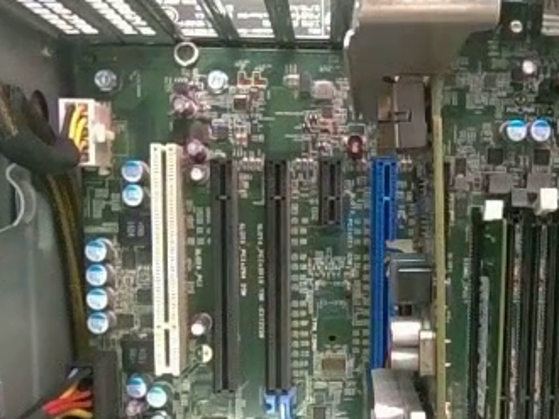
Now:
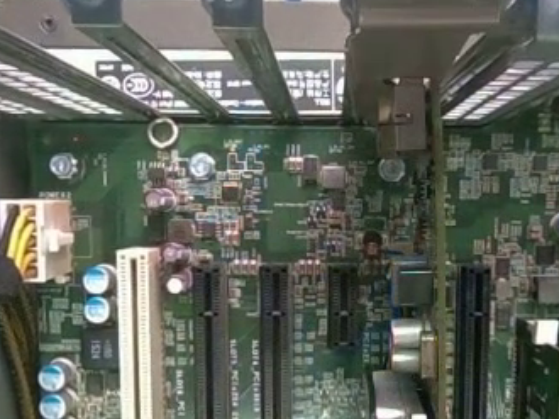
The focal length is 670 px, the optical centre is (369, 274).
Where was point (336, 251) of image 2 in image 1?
[325, 152]
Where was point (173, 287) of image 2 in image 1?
[195, 175]
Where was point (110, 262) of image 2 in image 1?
[143, 157]
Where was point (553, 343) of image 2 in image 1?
[498, 218]
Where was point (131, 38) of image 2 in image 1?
out of view
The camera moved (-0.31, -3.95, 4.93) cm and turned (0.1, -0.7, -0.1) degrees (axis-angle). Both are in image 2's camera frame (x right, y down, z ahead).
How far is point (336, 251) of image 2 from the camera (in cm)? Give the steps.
Same point in image 1: (325, 152)
Lens distortion: small
Corrected for the turn = (325, 152) rotated by (-0.1, 0.7, 0.1) degrees = (333, 153)
Shift in y = 153 − 251 = -98 px
Pixels from centre = 153 − 274 = -121 px
Depth = (focal length × move down − pixels from centre × move ahead) / shift = (670 × (-3.95) − (-121) × 4.93) / (-98) = (-2646.5 − (-596.53)) / (-98) = -2049.97 / (-98) = 20.9 cm
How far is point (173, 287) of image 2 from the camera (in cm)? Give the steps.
Same point in image 1: (195, 175)
Lens distortion: small
Corrected for the turn = (195, 175) rotated by (-0.1, 0.7, 0.1) degrees = (204, 176)
Shift in y = 176 − 287 = -111 px
Pixels from centre = 176 − 274 = -98 px
Depth = (focal length × move down − pixels from centre × move ahead) / shift = (670 × (-3.95) − (-98) × 4.93) / (-111) = (-2646.5 − (-483.14)) / (-111) = -2163.36 / (-111) = 19.5 cm
